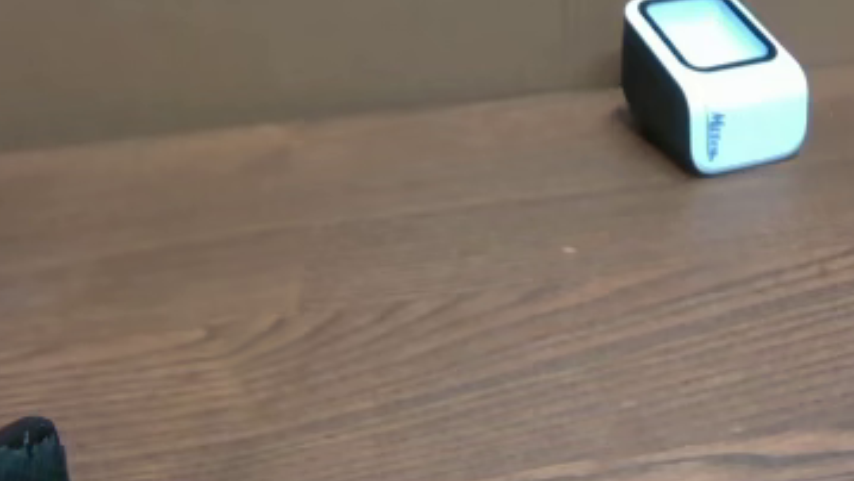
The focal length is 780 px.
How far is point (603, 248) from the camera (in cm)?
43.9
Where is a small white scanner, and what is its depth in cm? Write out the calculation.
Pixel: (712, 79)
Edge pixels: (627, 97), (794, 59)
Apparent span = √((794 − 627)² + (97 − 59)²) = 171 px
Physical span ≈ 11.2 cm
Distance = focal length × physical span / apparent span = 780 × 11.2 / 171 = 51.1 cm
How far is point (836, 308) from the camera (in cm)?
38.1
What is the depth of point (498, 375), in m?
0.354
